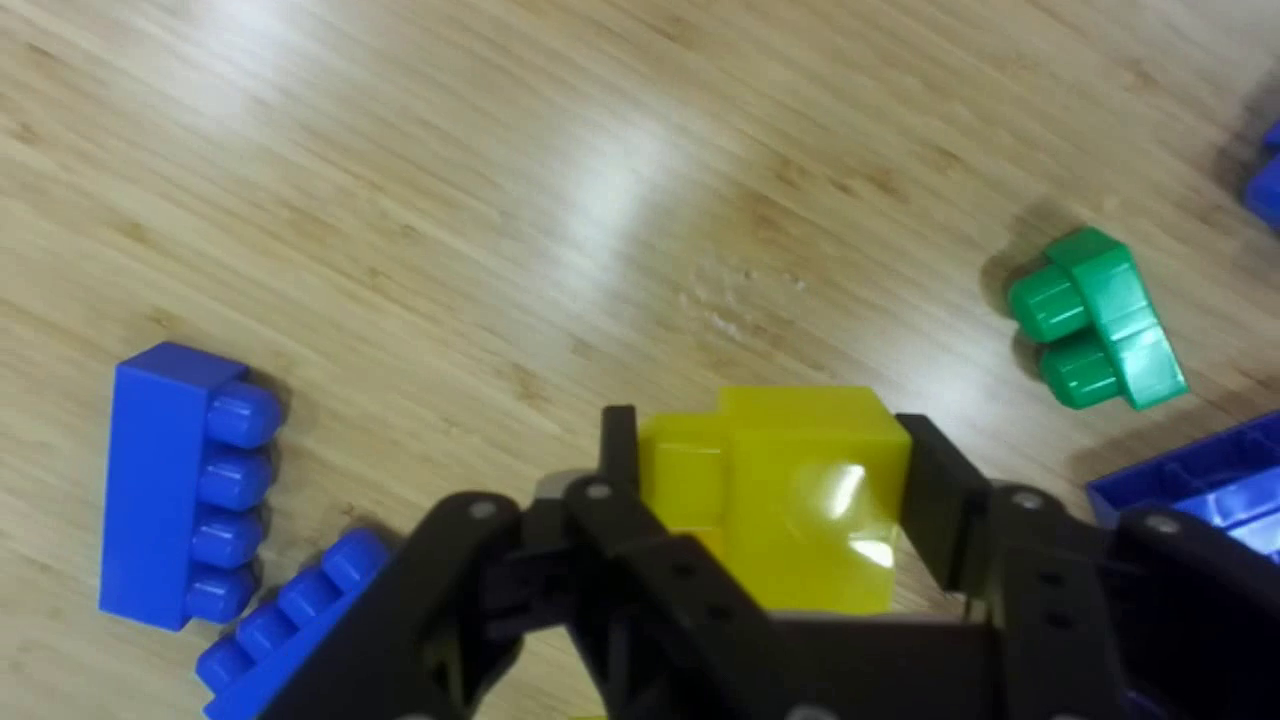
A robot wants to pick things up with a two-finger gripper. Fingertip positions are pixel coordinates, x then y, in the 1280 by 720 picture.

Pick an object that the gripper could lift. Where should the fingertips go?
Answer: [[995, 354], [1151, 286]]

